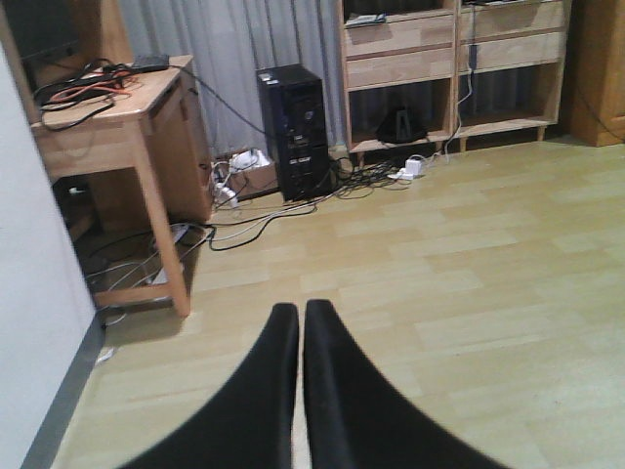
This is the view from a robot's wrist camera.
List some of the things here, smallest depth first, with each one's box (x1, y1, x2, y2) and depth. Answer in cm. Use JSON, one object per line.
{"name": "wooden desk", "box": [32, 68, 212, 317], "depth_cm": 156.9}
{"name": "black computer tower", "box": [257, 64, 333, 200], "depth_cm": 221.7}
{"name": "light wood shelf unit", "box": [340, 0, 570, 161], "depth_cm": 246.2}
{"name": "wooden cabinet", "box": [341, 0, 458, 155], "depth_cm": 247.4}
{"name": "white power adapter", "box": [215, 183, 238, 208], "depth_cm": 248.5}
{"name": "wooden cabinet", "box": [457, 0, 570, 148], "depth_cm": 249.4}
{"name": "white power adapter", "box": [405, 155, 422, 177], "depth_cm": 252.0}
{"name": "wooden cabinet", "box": [562, 0, 625, 146], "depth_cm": 256.9}
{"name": "black bag", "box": [376, 107, 428, 144], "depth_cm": 266.6}
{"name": "gray curtain", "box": [119, 0, 345, 154], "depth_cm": 275.7}

